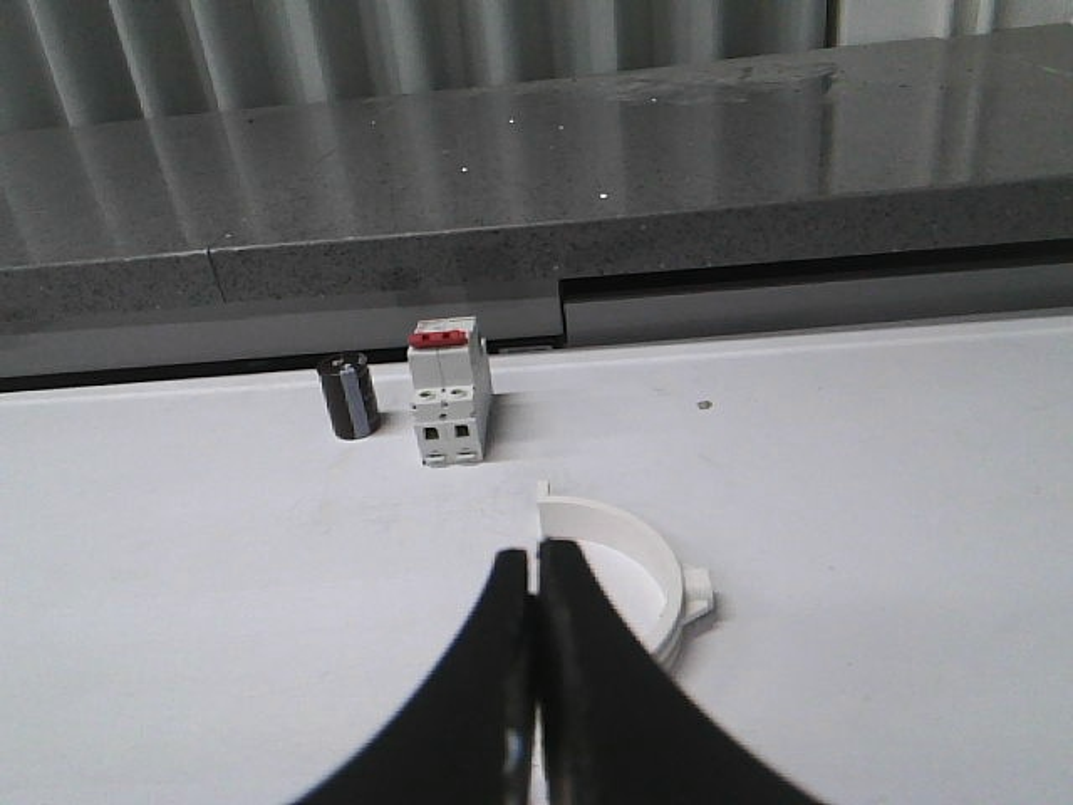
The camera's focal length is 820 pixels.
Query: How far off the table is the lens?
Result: Roughly 26.0 cm
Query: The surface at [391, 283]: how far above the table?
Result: Roughly 6.3 cm
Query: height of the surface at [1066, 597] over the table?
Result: Roughly 0.0 cm
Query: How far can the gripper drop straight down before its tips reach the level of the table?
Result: Roughly 17.5 cm
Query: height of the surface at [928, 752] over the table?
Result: Roughly 0.0 cm
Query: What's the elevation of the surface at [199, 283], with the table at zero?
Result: Roughly 7.2 cm
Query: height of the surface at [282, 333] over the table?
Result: Roughly 2.4 cm
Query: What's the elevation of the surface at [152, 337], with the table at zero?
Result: Roughly 2.7 cm
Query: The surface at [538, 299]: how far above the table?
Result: Roughly 3.5 cm
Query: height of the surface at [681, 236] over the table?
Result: Roughly 7.9 cm
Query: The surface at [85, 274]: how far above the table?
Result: Roughly 8.4 cm
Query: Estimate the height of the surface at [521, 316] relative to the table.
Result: Roughly 2.3 cm
